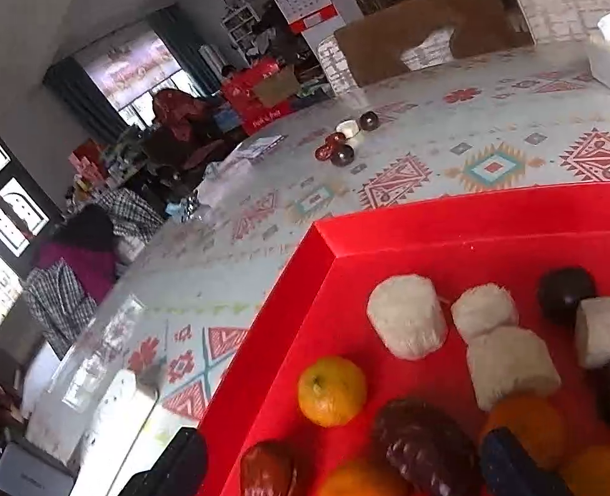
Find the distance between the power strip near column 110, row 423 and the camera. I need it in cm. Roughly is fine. 25 centimetres.
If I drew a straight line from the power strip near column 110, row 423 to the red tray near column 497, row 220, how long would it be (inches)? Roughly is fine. 12 inches.
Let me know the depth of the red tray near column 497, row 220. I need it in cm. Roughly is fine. 20 centimetres.
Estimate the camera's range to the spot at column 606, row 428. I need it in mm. 100 millimetres.
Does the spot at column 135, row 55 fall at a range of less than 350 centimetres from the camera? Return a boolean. False
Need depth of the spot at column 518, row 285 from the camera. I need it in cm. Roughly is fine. 18 centimetres.
